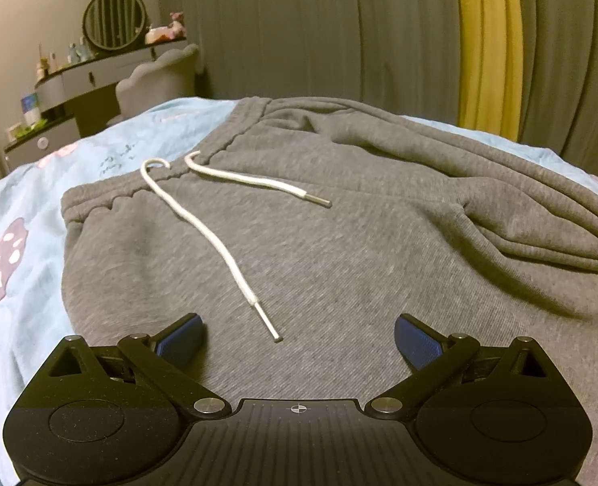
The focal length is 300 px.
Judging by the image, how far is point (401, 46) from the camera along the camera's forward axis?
91.4 cm

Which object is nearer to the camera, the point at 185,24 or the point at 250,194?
the point at 250,194

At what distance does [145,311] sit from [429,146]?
27.7 cm

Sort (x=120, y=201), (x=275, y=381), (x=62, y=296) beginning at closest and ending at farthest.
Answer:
(x=275, y=381)
(x=62, y=296)
(x=120, y=201)

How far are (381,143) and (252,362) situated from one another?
247 mm

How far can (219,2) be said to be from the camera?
1.16 metres

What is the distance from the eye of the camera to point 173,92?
4.105 ft

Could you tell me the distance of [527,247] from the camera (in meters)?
0.16

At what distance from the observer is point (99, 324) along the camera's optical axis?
0.431ft

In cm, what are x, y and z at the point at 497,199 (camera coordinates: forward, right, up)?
(17.3, 13.6, 3.0)

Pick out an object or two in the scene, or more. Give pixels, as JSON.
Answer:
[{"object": "bed", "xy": [23, 204]}]

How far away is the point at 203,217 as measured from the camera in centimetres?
21.9

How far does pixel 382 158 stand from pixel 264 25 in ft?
4.25

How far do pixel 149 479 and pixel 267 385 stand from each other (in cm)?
8.7

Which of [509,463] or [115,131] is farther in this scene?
[115,131]

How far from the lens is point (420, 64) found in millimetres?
912

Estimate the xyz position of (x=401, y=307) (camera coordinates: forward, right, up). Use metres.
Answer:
(0.147, 0.053, -0.033)

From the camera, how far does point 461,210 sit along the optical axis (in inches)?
6.46
